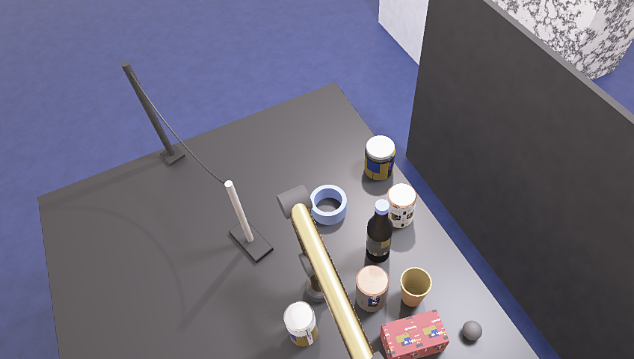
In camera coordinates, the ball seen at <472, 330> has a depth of 1.02 m.
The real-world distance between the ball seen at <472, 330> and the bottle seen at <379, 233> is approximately 0.29 m.
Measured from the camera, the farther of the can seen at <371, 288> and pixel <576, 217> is pixel <576, 217>.
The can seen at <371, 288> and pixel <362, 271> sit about 0.05 m from each other.
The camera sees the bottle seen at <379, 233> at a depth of 1.05 m.
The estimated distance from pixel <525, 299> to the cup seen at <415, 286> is 0.78 m.
